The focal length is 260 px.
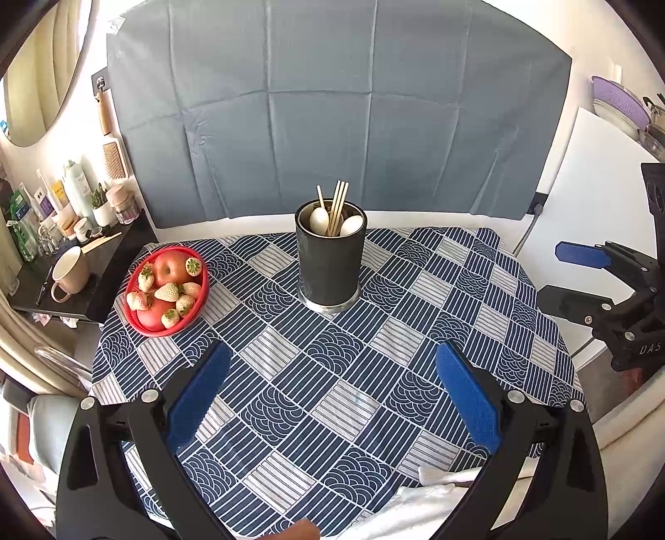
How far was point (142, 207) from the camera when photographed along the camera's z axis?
54.5 centimetres

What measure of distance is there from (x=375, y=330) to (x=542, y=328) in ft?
1.30

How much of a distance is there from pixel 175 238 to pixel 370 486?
2.415ft

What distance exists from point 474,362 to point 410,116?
504 mm

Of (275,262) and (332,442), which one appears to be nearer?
(332,442)

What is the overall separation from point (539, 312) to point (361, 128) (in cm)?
57.9

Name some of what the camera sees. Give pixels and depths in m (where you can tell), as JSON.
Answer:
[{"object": "dark side shelf", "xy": [97, 296]}, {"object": "blue patterned tablecloth", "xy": [374, 374], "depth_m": 0.367}, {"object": "grey cloth", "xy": [333, 125], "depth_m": 0.470}, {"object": "black cylindrical utensil holder", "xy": [331, 258], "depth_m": 0.358}]

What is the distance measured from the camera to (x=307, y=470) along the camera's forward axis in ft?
0.86

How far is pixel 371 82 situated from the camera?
0.41 meters

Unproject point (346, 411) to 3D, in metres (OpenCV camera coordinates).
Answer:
(0.022, 0.202, 0.326)

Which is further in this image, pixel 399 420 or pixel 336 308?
pixel 336 308

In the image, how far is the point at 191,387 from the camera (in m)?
0.07

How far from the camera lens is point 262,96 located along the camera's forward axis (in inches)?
16.07

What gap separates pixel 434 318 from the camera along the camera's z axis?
1.445 ft

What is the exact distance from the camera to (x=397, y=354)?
0.39m

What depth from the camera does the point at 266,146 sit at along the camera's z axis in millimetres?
490

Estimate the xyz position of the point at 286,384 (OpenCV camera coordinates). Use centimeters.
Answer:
(-6.6, 17.0, 35.2)
